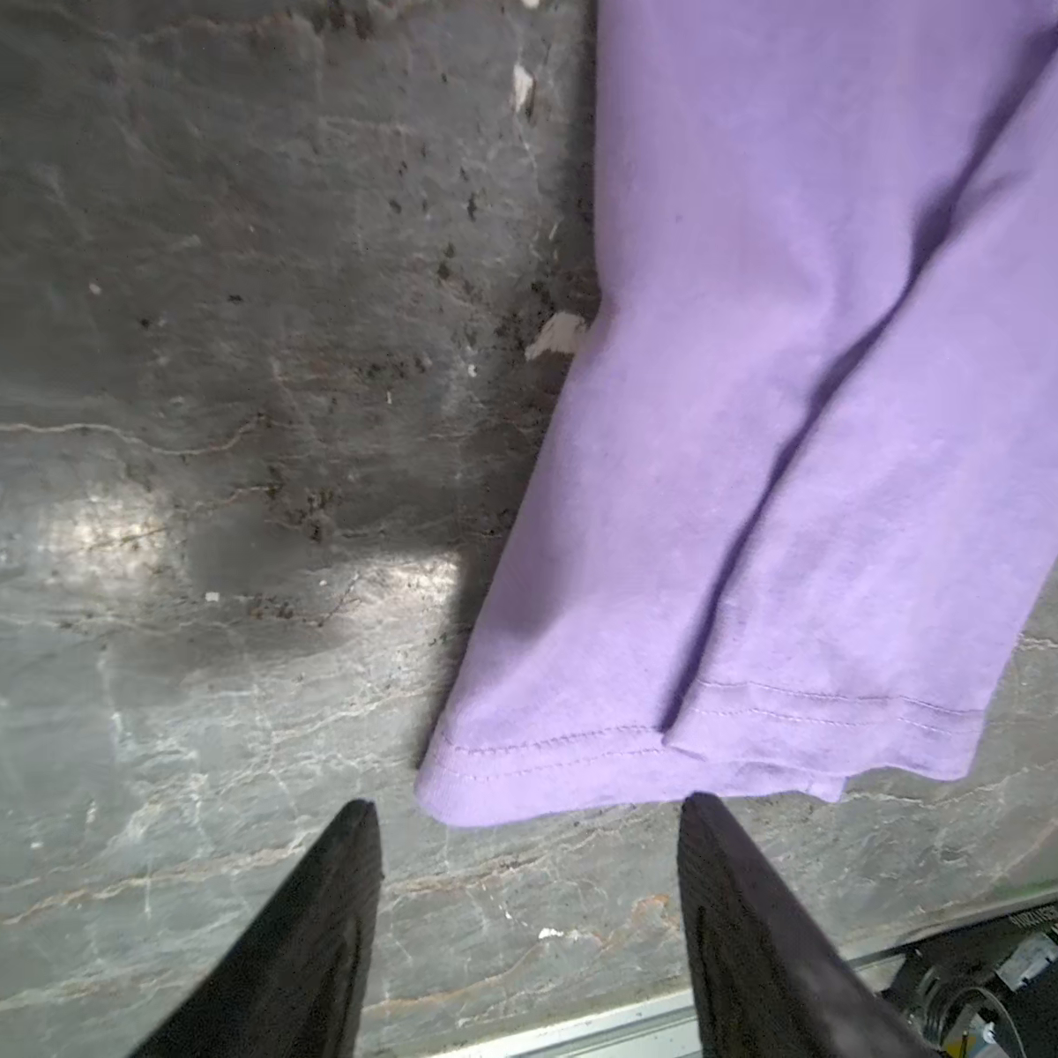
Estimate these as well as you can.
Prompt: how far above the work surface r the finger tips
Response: 0.045 m

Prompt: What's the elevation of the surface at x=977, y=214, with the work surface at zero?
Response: 0.017 m

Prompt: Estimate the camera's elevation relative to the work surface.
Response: 0.108 m

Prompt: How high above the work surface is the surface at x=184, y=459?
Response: 0.000 m

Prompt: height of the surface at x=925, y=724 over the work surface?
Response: 0.015 m

